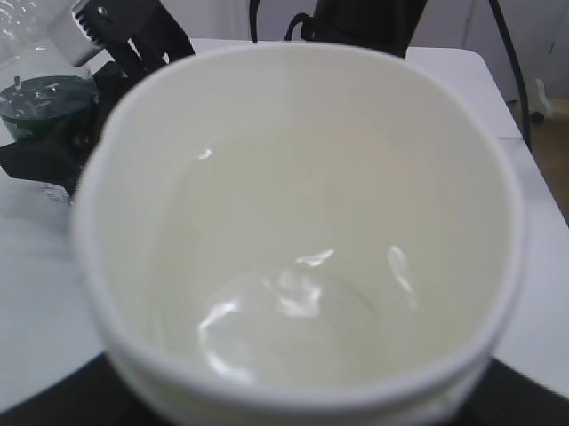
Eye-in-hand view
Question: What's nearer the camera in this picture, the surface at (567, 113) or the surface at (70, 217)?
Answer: The surface at (70, 217)

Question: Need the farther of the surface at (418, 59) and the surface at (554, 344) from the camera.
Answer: The surface at (418, 59)

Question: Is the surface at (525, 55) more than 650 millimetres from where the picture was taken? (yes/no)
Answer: Yes

